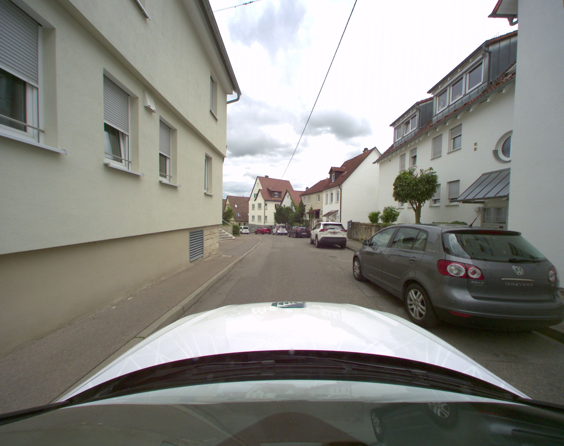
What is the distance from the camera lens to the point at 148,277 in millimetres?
4556

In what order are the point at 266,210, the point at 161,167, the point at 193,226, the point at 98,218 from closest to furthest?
the point at 98,218 < the point at 161,167 < the point at 193,226 < the point at 266,210

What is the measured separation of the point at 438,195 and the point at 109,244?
1461cm

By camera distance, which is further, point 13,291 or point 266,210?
point 266,210

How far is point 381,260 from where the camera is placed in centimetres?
443

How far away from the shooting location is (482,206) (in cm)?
925

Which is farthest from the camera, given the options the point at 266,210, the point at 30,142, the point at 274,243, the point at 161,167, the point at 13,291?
the point at 266,210

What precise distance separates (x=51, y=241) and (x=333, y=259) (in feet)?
26.6

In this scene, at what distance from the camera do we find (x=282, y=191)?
53041 mm

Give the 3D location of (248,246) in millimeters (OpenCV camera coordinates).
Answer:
(-2351, 1521, 13157)

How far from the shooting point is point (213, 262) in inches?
289

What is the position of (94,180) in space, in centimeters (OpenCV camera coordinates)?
(-285, -61, 314)

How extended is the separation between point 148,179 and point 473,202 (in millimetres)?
11913

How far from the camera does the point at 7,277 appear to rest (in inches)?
87.2

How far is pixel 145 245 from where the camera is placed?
4405mm

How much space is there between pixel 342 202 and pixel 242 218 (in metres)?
39.2

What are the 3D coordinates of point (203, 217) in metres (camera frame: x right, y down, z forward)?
(-2.91, -0.15, 7.47)

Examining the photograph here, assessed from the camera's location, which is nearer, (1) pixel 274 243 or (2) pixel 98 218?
(2) pixel 98 218

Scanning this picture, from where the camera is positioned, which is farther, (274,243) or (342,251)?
(274,243)

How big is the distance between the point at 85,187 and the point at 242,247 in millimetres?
9845

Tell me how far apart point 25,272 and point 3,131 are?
1.51 meters

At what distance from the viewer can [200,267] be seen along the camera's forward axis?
21.3 ft

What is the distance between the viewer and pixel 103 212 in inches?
129
